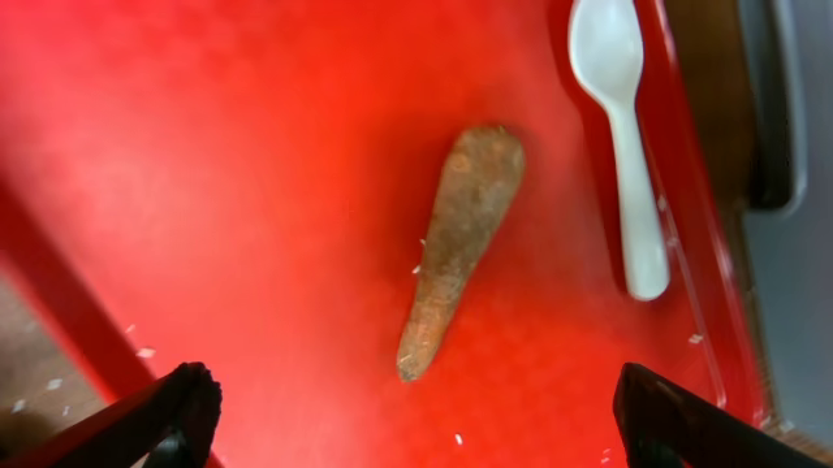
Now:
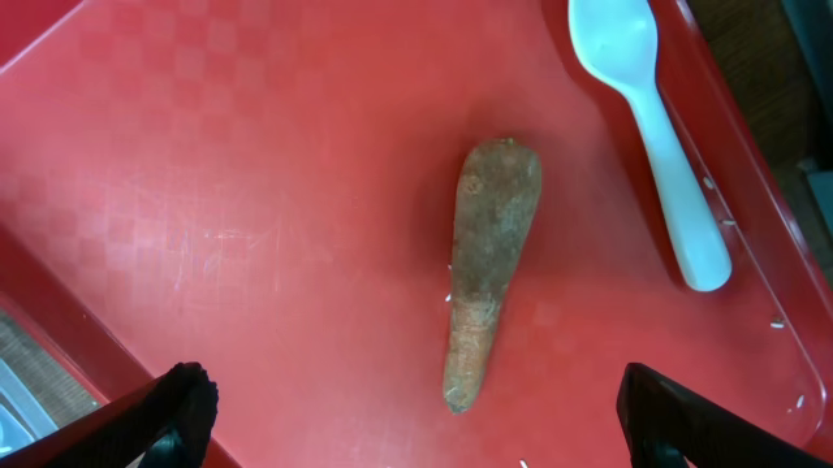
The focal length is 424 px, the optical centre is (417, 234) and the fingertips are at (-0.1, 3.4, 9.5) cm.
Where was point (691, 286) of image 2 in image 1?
[632, 294]
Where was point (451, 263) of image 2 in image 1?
[426, 238]
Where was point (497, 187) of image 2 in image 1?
[484, 169]
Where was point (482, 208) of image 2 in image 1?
[466, 187]
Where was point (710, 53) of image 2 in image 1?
[683, 88]
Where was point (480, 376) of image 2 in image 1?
[435, 348]
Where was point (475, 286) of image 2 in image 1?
[446, 260]
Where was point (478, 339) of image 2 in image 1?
[440, 312]
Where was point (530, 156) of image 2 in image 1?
[517, 147]
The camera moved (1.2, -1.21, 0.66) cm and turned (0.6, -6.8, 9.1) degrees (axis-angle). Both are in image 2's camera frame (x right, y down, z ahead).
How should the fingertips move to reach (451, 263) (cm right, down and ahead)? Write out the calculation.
Same point in image 1: (426, 238)
Lens distortion: small
Corrected for the turn = (426, 238) rotated by (-0.6, 6.8, -9.1) degrees = (477, 237)
Shift in x = 477 - 451 = 26 px
Pixels from centre = 477 - 417 = 60 px
Depth = (focal length * move right - pixels from centre * move ahead) / shift = (424 * 1.2 - 60 * 0.66) / 26 = (508.8 - 39.6) / 26 = 469.2 / 26 = 18.0 cm
Right of the camera = (x - centre x) * depth / focal length = (451 - 417) * 18.0 / 424 = 1.4 cm
Down from the camera = (y - centre y) * depth / focal length = (263 - 234) * 18.0 / 424 = 1.2 cm
Offset = (right, down, depth) - fingertips = (1.4, 1.2, 18.0) - (-0.1, 3.4, 9.5) = (1.5, -2.2, 8.5) cm
Between the fingers? no
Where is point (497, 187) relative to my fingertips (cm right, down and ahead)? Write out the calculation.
Same point in image 1: (484, 169)
Lens distortion: small
Corrected for the turn = (484, 169) rotated by (-0.6, 6.8, -9.1) degrees = (525, 158)
Shift in y = 158 - 187 = -29 px
Pixels from centre = 158 - 234 = -76 px
Depth = (focal length * move down - pixels from centre * move ahead) / shift = (424 * (-1.21) - (-76) * 0.66) / (-29) = (-513.04 - (-50.16)) / (-29) = -462.88 / (-29) = 16.0 cm
Right of the camera = (x - centre x) * depth / focal length = (497 - 417) * 16.0 / 424 = 3.0 cm
Down from the camera = (y - centre y) * depth / focal length = (187 - 234) * 16.0 / 424 = -1.8 cm
Offset = (right, down, depth) - fingertips = (3.0, -1.8, 16.0) - (-0.1, 3.4, 9.5) = (3.1, -5.2, 6.5) cm
Between the fingers? no
